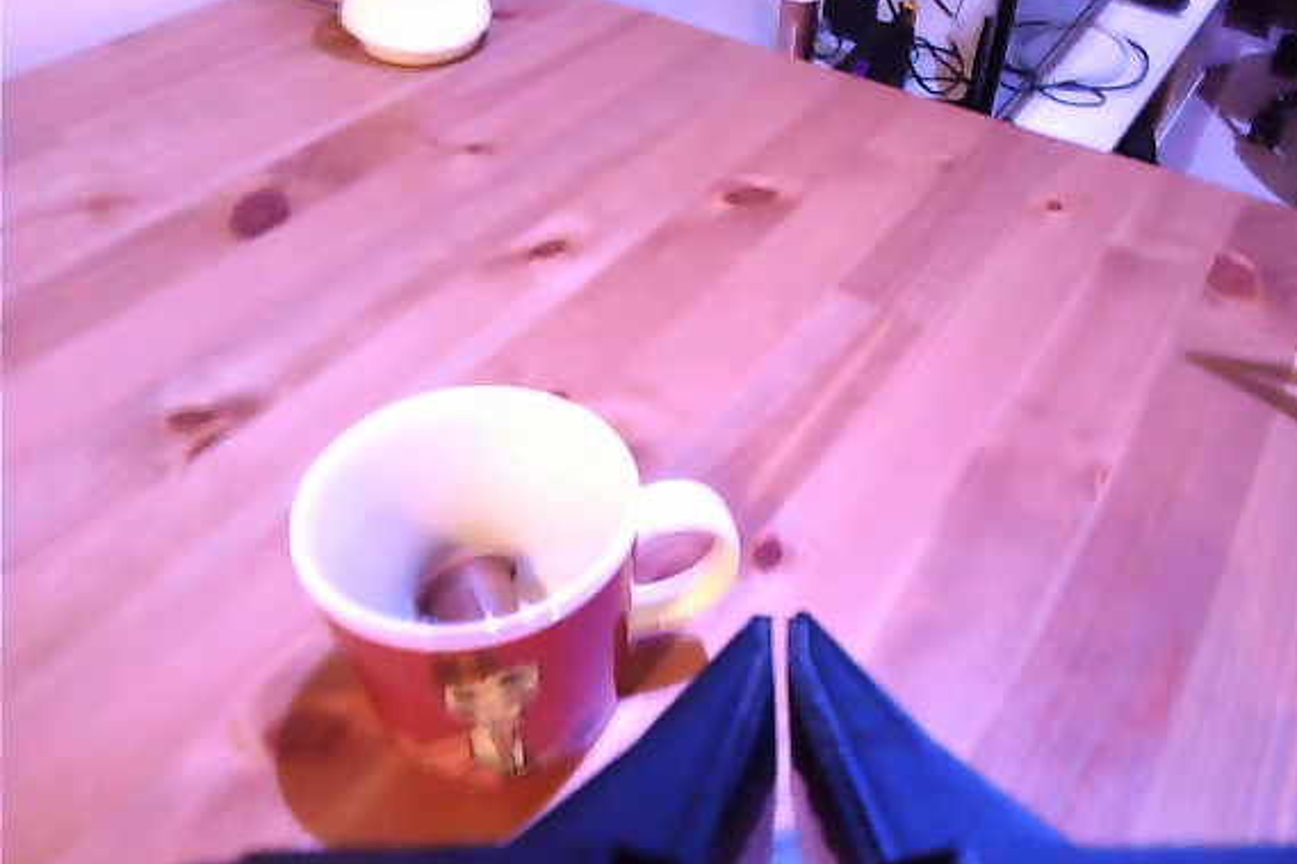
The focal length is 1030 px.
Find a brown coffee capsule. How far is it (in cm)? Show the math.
Position in the image: (463, 587)
Opposite edges: (420, 585), (516, 585)
Size in the image = 516 − 420 = 96 px
True size ≈ 2.7 cm
Depth = focal length × true size ÷ size in the image = 1030 × 2.7 ÷ 96 = 29.0 cm
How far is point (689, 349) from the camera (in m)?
0.426
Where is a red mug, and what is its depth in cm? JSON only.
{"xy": [514, 473], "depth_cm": 29.2}
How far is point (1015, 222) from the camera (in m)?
0.512
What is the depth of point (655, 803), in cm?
8.3
